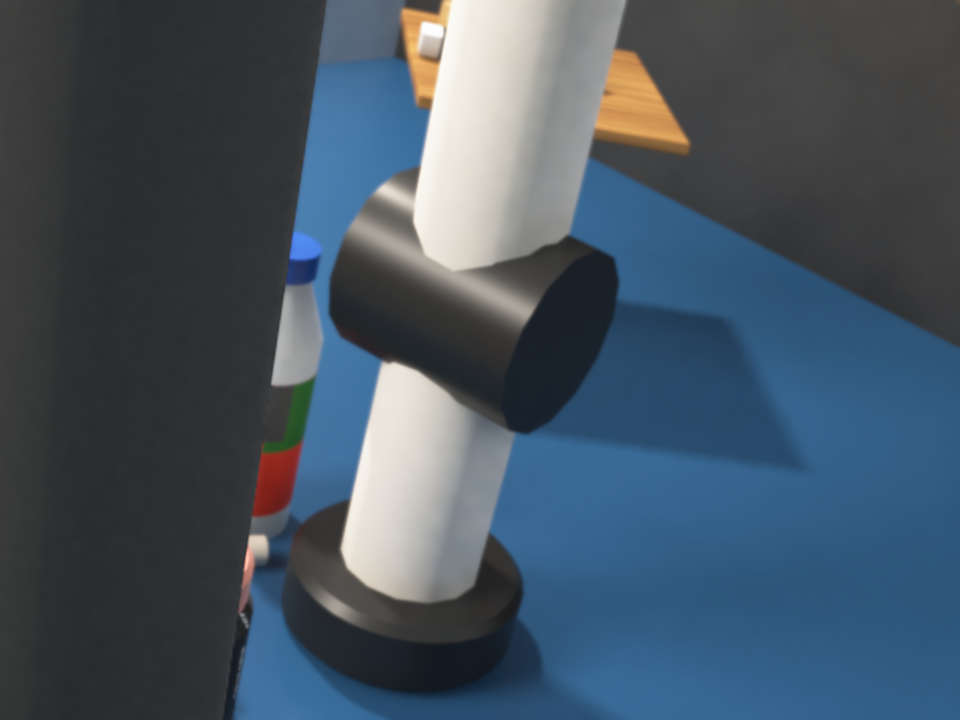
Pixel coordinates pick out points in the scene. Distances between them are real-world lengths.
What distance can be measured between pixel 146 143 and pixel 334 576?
0.485 metres

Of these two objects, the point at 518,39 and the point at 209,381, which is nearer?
the point at 209,381

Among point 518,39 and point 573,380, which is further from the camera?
point 573,380

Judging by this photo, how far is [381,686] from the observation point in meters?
0.672

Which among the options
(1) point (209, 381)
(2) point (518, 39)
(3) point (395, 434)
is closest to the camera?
(1) point (209, 381)

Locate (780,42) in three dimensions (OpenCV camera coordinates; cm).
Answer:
(23.3, -24.6, 120.2)

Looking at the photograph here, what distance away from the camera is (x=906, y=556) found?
2.870 feet

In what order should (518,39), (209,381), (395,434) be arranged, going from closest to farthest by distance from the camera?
(209,381) → (518,39) → (395,434)

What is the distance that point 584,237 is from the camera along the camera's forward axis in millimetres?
1185

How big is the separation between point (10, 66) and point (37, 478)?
2.56 inches

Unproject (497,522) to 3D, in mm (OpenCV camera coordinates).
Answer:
(9, 85, 812)

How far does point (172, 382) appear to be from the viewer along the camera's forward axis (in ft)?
0.771

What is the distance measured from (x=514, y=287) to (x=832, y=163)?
0.664 metres

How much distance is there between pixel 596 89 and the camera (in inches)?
22.90

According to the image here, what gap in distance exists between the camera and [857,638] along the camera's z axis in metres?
0.792

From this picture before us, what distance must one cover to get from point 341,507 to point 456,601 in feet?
0.261

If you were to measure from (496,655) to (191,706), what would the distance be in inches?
16.80

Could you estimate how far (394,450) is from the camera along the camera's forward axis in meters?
0.651

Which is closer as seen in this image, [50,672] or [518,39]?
[50,672]

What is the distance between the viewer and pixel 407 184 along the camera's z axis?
633 millimetres

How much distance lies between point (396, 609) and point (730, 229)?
2.228 ft

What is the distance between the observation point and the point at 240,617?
50.1 centimetres

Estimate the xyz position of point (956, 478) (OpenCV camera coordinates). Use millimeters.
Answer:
(298, 74, 972)
